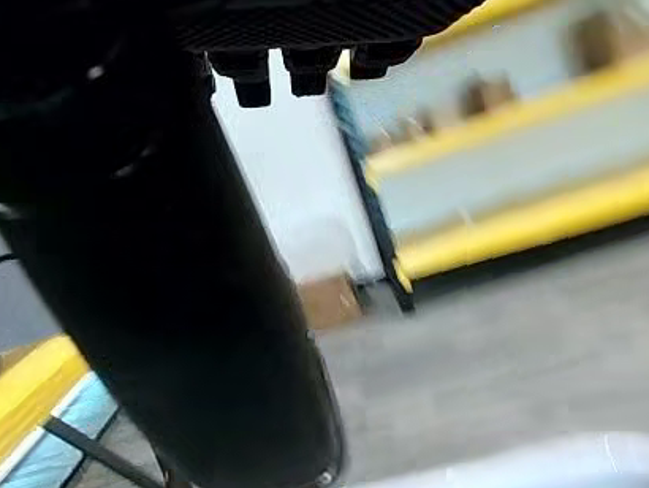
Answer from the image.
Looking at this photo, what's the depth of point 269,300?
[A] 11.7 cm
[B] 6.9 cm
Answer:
B
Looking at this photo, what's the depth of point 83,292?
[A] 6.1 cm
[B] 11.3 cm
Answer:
A
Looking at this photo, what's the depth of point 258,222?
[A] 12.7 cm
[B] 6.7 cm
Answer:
B
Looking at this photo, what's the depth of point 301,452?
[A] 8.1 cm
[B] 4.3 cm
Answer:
A
